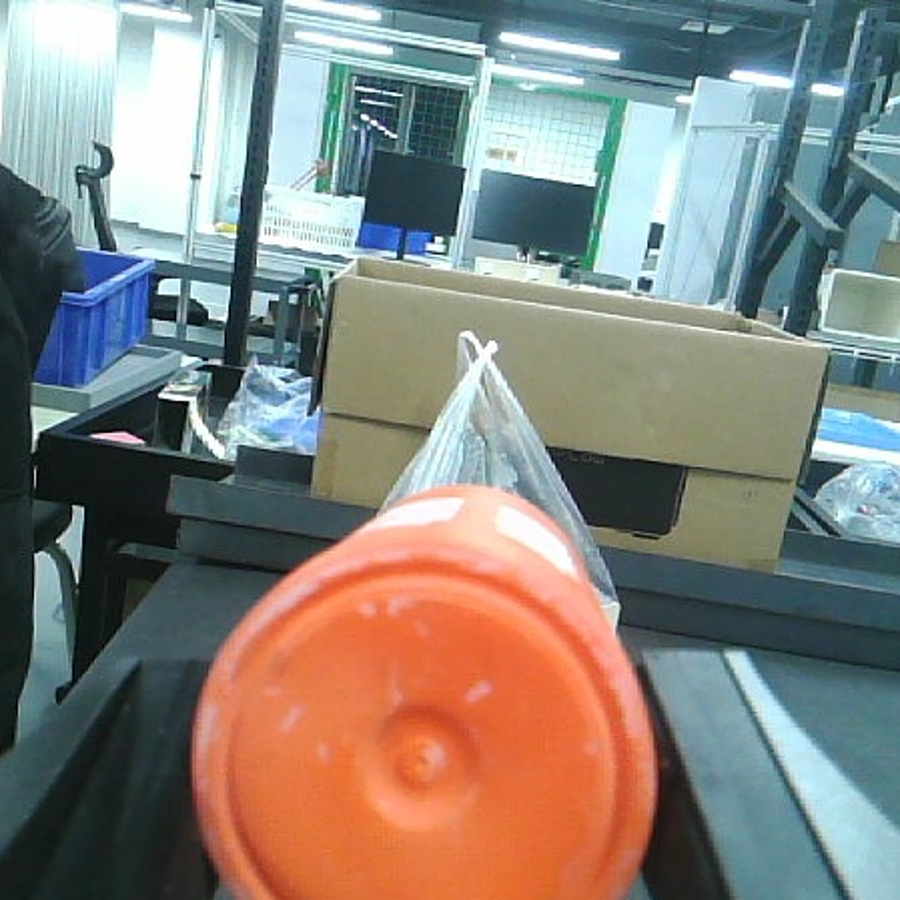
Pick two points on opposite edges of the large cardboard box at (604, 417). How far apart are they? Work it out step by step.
Actual size ~ 45.5 cm
Endpoints: (322, 372), (807, 450)
Apparent size = sqrt((807 - 322)**2 + (450 - 372)**2) = 491 px
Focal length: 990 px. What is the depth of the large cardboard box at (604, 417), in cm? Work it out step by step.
Distance from the camera = focal length * actual size / apparent size = 990 * 45.5 / 491 = 91.7 cm
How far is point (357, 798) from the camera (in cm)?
8.9
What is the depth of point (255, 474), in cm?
113.9
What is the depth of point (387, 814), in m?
0.09
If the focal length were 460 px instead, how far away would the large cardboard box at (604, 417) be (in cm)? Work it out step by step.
Distance from the camera = focal length * actual size / apparent size = 460 * 45.5 / 491 = 42.6 cm
